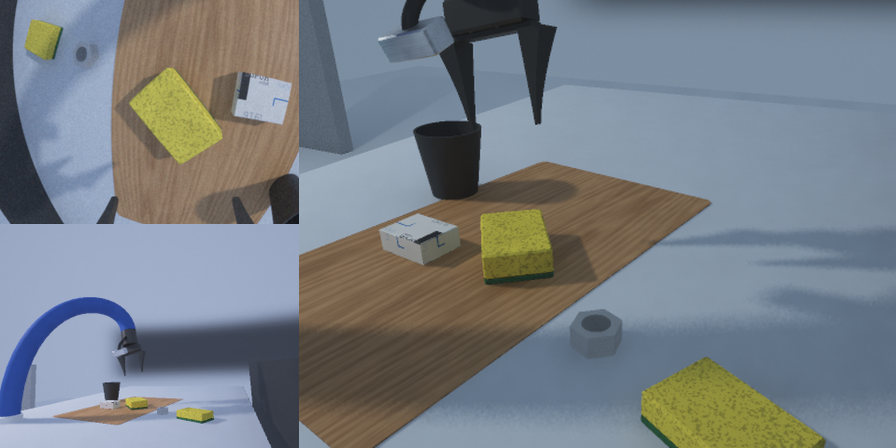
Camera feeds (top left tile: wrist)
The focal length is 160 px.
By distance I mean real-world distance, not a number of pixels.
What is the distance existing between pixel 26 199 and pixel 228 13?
718 mm

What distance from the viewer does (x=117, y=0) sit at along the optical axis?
0.707 feet

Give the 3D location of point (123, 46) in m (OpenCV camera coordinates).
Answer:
(-0.040, -0.096, 0.229)

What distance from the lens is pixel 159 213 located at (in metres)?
0.291

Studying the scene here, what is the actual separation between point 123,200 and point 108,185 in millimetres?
45

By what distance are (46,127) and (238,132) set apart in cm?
39.5

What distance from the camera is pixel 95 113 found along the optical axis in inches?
10.89

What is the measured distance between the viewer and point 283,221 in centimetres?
12.0

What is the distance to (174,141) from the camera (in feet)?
0.664

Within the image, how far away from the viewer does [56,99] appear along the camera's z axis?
0.305m

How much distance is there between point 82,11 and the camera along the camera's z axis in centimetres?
24.0

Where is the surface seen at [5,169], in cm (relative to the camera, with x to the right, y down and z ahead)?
(-45.9, 16.2, 35.6)

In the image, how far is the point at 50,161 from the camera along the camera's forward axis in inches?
14.76

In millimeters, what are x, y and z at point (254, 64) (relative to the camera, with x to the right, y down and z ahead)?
(131, -63, 174)

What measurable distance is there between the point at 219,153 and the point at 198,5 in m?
0.213

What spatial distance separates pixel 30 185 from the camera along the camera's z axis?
437 millimetres
